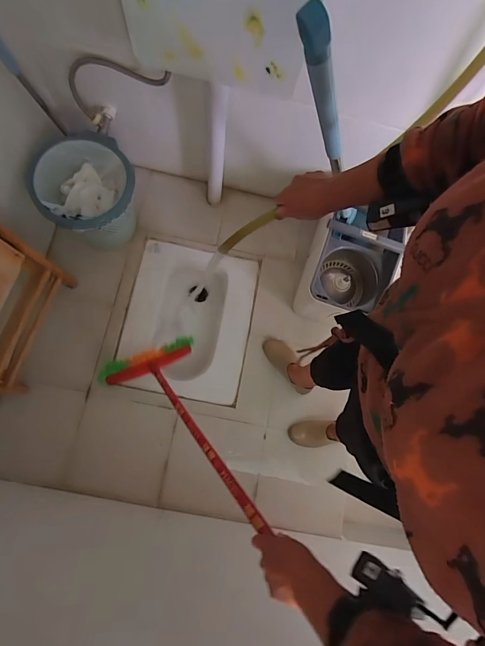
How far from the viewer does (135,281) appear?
1.170 metres

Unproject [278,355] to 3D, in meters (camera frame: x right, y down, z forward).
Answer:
(0.126, 0.113, 1.158)

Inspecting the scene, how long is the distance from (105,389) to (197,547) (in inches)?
20.81

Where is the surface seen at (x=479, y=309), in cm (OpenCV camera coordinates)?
(13.2, -0.7, 18.5)

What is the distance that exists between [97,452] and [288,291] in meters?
0.809

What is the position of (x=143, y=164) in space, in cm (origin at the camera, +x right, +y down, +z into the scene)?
(-35.1, -55.9, 117.6)

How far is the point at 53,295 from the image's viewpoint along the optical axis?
42.11 inches

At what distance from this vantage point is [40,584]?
0.645 metres

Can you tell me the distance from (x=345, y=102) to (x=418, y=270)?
76.7cm

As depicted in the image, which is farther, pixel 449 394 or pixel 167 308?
pixel 167 308

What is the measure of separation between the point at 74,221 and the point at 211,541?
3.037 feet

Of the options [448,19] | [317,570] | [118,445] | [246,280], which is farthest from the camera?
[246,280]

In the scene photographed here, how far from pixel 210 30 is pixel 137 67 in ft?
1.053

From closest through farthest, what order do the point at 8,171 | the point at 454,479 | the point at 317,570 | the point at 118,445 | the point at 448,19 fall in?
the point at 454,479, the point at 317,570, the point at 448,19, the point at 8,171, the point at 118,445

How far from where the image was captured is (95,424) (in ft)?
3.327

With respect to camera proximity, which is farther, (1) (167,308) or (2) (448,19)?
(1) (167,308)

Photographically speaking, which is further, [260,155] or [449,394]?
[260,155]

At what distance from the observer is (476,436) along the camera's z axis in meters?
0.178

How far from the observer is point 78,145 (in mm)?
906

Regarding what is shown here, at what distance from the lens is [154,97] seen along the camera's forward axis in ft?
2.791

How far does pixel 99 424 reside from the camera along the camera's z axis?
101.7 cm

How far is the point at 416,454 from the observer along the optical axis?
8.24 inches

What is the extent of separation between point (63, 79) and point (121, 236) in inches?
17.15
